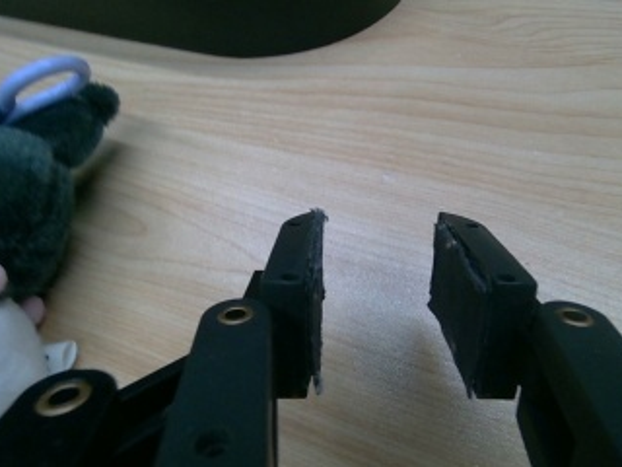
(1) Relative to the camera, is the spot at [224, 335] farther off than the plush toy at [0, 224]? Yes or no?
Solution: no
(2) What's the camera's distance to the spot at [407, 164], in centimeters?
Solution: 15.2 cm
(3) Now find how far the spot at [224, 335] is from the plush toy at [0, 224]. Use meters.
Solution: 0.083 m
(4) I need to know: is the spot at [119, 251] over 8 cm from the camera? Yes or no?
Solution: yes
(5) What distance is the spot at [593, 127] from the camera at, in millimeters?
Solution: 150 mm
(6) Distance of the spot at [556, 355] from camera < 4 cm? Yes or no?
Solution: no
